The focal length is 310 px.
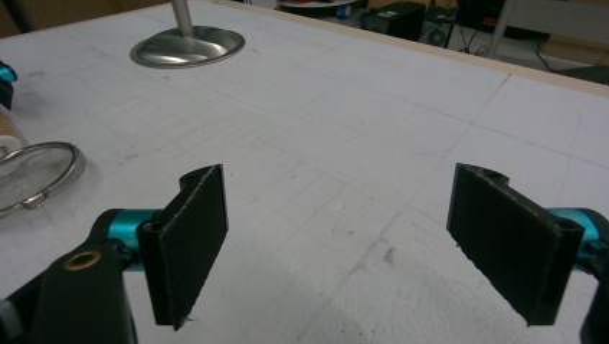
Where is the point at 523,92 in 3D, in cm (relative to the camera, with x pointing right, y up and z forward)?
(21.7, 7.9, 30.7)

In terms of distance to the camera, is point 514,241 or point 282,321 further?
point 282,321

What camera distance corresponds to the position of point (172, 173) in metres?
0.22

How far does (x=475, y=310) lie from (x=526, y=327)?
0.82 inches

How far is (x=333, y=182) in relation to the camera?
0.700ft

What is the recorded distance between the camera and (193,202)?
3.09 inches

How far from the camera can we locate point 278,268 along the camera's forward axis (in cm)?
16.4

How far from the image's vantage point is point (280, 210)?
0.19 m

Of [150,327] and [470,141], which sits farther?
[470,141]

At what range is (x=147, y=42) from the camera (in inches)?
16.30

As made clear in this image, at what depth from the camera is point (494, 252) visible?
0.08 metres

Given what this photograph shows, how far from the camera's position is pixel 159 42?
0.41m

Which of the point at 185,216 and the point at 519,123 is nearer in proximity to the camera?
the point at 185,216

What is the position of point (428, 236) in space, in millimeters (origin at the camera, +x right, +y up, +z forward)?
(71, -37, 178)

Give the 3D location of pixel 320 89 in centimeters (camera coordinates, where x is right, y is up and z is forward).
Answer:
(1.6, 8.3, 31.8)

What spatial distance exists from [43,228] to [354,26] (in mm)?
2865

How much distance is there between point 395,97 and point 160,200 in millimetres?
228

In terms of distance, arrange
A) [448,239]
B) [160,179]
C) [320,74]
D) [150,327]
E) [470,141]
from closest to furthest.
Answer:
[150,327]
[448,239]
[160,179]
[470,141]
[320,74]

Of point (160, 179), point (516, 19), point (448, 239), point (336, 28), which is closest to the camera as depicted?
point (448, 239)

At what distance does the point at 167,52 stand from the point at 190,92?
0.377ft

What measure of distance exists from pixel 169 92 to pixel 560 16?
6.336 feet

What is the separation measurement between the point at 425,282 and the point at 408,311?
0.062 ft

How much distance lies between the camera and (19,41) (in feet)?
1.46
